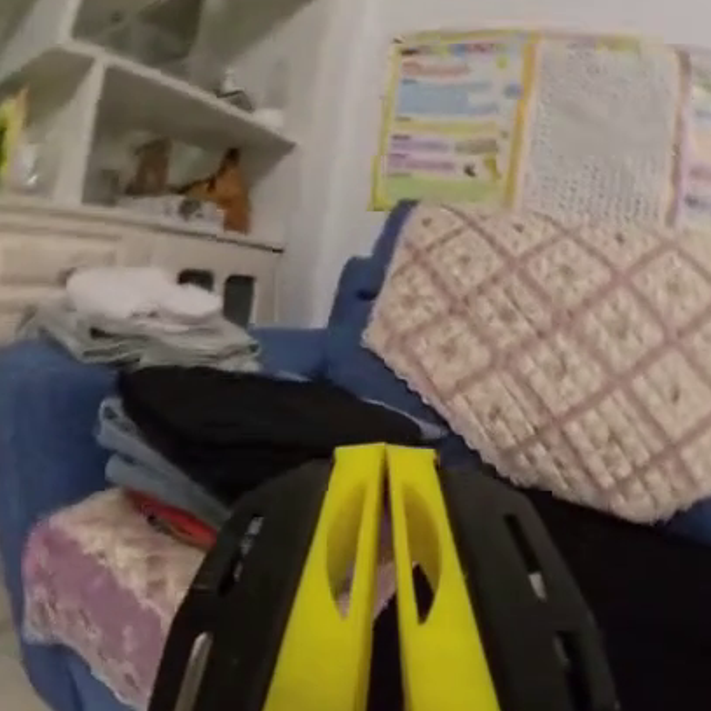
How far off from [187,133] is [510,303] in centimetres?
141.5

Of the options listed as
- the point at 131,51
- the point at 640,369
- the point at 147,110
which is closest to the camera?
the point at 640,369

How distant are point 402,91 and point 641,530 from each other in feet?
6.25

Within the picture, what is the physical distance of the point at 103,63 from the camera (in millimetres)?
1153

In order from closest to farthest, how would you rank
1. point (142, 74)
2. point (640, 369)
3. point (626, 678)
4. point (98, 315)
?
point (626, 678) → point (98, 315) → point (640, 369) → point (142, 74)

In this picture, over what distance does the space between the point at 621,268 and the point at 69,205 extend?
147.0 centimetres

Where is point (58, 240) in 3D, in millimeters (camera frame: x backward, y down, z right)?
(-1189, -334, -789)

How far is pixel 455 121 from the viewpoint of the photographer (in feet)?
6.24

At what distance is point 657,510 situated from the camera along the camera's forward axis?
969mm

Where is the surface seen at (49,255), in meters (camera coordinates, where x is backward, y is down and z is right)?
(-1.174, -0.291, -0.806)

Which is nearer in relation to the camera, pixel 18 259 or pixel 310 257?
pixel 18 259

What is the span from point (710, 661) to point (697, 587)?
0.750 feet

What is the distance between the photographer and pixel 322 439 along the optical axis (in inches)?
25.58

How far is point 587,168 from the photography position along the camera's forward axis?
166.8cm

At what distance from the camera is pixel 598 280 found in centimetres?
120.6

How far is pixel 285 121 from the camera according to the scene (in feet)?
6.51

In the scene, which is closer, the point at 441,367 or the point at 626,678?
the point at 626,678

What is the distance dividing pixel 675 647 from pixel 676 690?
10.5 centimetres

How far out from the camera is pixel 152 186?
2019 millimetres

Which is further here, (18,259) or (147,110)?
(147,110)

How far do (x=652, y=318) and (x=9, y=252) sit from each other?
1.62m

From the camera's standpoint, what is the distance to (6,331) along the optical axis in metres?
1.10

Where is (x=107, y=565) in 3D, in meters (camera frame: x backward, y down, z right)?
(-0.692, 0.321, -0.409)
